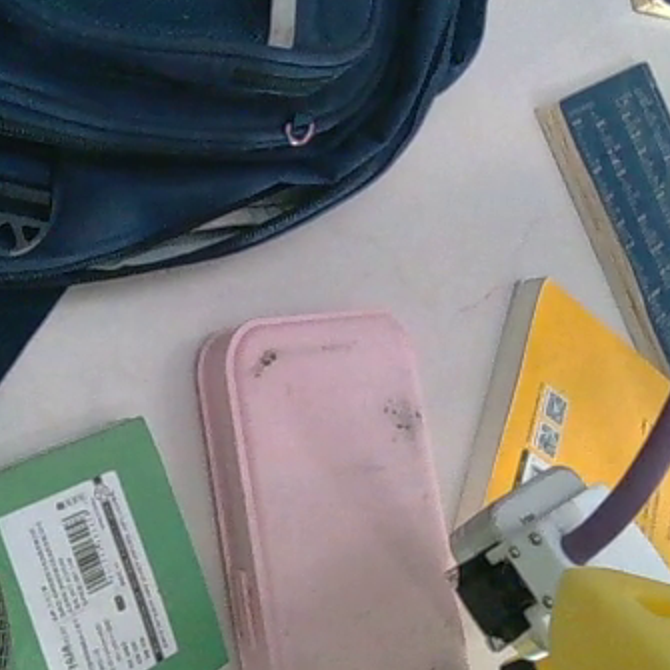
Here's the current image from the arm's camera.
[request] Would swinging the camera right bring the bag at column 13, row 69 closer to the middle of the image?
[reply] No
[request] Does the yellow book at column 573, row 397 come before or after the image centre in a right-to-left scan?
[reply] Before
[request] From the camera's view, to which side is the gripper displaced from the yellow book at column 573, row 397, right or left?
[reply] Left
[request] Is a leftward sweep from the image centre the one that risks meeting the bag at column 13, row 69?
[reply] Yes
